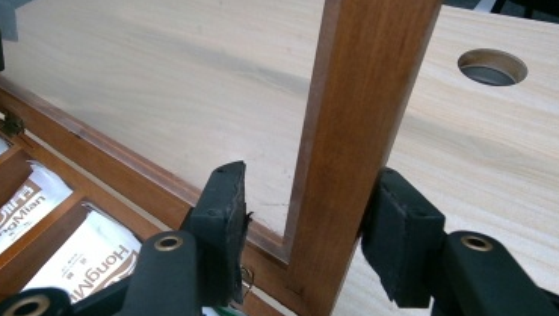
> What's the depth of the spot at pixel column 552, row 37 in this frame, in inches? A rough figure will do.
That's 11in.
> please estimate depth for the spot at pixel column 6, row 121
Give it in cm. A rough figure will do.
About 20cm.
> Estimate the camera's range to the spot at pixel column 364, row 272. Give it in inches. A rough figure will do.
7in from the camera.
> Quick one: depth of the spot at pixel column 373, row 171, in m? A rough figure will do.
It's roughly 0.07m from the lens.
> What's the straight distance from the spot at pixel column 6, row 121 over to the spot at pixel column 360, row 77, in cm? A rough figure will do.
~23cm
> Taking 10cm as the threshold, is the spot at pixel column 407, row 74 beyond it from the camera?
No.
